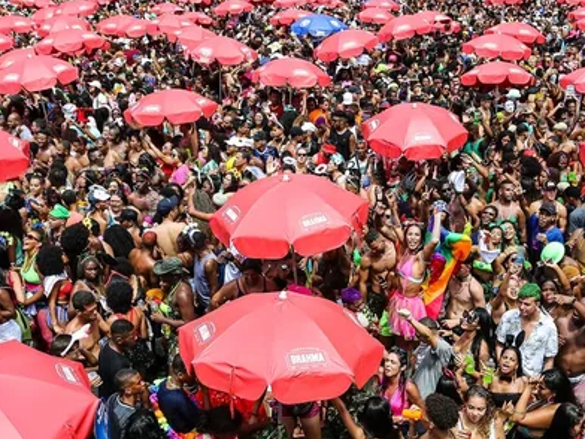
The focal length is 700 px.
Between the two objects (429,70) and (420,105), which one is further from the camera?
(429,70)

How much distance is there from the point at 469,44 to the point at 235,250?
10.4 m

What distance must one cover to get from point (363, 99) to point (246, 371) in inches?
380

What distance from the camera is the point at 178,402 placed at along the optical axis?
4.71 metres

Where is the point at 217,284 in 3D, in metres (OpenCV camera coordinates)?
(-0.75, 0.65, 7.04)

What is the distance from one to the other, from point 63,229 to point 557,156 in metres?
6.57

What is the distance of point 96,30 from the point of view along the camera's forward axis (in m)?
19.6

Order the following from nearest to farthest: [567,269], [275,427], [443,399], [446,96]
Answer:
[443,399], [275,427], [567,269], [446,96]

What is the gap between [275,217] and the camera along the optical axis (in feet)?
19.6

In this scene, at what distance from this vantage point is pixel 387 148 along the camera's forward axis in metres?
8.62

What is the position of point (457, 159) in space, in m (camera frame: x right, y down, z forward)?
(2.27, -0.83, 9.58)

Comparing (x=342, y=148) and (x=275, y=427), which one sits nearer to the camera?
(x=275, y=427)

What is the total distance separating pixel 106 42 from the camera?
17009 millimetres

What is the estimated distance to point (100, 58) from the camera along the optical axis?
64.7 feet

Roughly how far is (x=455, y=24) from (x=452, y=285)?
1703cm

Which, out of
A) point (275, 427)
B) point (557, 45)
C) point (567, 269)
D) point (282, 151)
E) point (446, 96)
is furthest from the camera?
point (557, 45)

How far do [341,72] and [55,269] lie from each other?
1133cm

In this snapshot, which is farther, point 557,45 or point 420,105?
point 557,45

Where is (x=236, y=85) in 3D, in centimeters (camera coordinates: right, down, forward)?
(-128, -307, 1648)

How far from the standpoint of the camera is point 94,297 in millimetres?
5832

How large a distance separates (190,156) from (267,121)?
1.53 meters

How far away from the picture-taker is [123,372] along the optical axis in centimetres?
464

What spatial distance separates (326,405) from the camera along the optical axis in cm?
581
